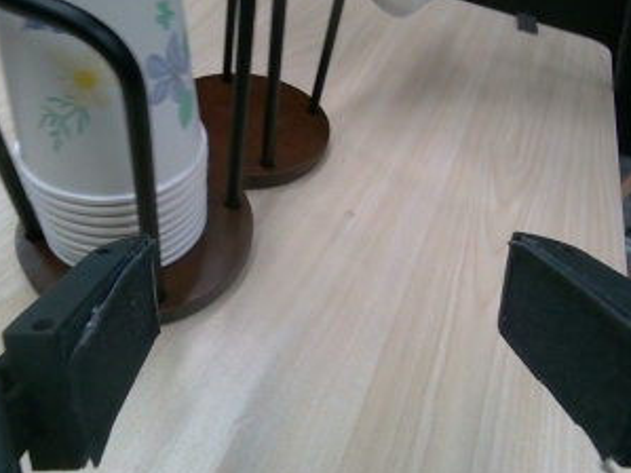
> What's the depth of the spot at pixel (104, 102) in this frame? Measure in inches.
Around 5.2 inches.
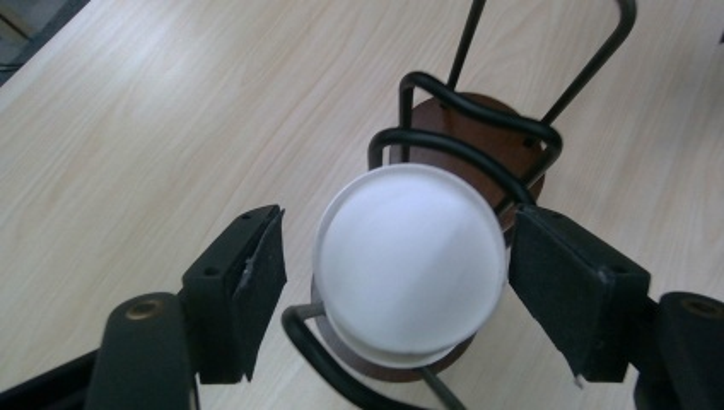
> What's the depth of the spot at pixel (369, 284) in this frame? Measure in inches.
Around 4.1 inches.
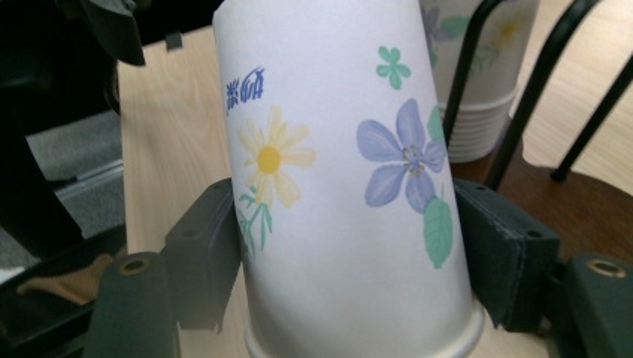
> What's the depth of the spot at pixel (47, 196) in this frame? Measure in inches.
Around 15.2 inches.
